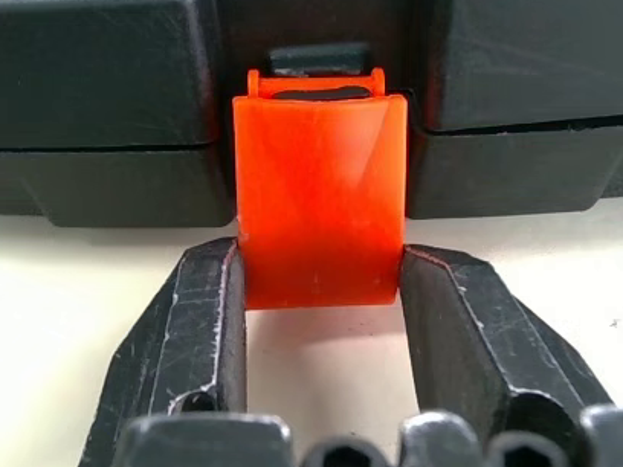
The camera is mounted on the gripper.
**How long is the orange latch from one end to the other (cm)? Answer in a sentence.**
The estimated length of the orange latch is 3.8 centimeters.

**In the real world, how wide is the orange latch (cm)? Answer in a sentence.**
The true width of the orange latch is 2.7 centimeters.

